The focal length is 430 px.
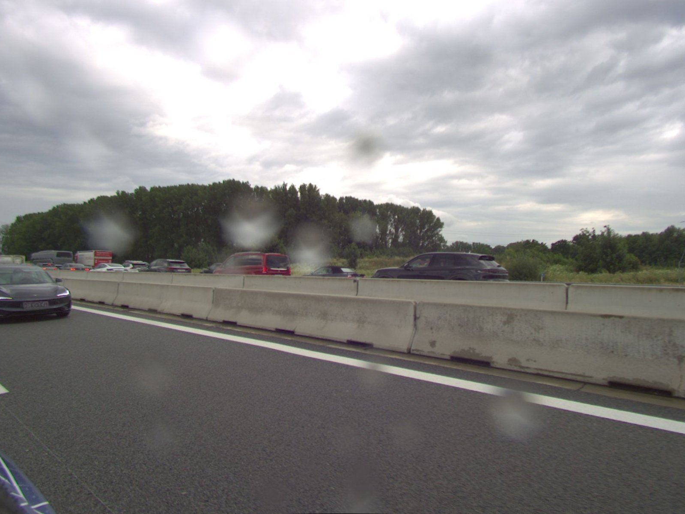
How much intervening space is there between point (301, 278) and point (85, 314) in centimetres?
668

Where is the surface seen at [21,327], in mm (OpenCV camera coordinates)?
(-7470, 1604, 9956)

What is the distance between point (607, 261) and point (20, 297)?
50.3 meters

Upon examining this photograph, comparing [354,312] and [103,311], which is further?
[103,311]

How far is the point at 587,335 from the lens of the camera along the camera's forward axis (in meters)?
5.21

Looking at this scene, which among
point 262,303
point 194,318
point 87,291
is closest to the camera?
point 262,303

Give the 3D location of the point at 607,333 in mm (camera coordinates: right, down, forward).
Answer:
(3157, 880, 5075)

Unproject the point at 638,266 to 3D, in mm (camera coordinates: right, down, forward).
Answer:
(34826, 1056, 50106)

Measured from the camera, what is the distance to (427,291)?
11.7 meters

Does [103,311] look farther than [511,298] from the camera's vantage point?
Yes

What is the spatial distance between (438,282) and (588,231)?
153 ft

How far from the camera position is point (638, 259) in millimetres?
50205

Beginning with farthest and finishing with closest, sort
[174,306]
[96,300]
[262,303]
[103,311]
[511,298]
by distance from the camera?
1. [96,300]
2. [103,311]
3. [174,306]
4. [511,298]
5. [262,303]

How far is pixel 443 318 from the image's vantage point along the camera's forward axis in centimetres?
645

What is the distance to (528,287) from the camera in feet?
32.7

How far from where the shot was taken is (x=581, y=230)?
50067mm

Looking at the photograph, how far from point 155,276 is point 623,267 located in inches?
1822

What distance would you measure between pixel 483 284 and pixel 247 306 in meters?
5.79

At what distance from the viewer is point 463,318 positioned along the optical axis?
6.25m

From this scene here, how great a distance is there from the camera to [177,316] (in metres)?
11.7

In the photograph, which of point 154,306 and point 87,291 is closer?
point 154,306

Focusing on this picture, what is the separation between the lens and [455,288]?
11185 mm

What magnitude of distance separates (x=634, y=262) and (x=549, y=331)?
54.8 metres
